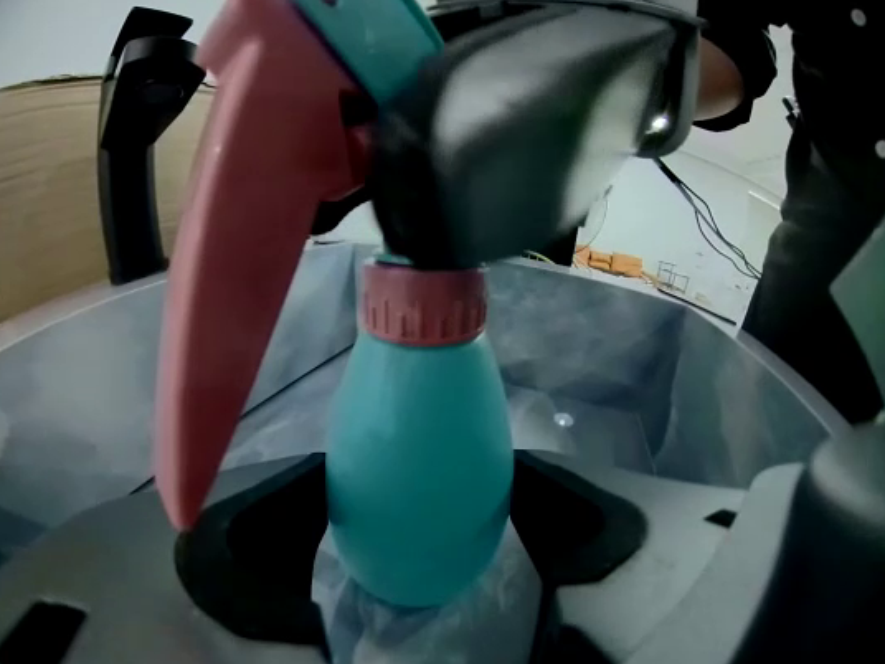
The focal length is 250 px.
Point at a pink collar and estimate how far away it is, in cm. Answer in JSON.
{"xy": [423, 303], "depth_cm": 5.2}
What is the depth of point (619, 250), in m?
2.781
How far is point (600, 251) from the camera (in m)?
3.007
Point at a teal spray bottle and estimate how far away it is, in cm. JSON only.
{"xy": [418, 473], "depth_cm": 5.5}
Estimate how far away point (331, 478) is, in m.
0.066
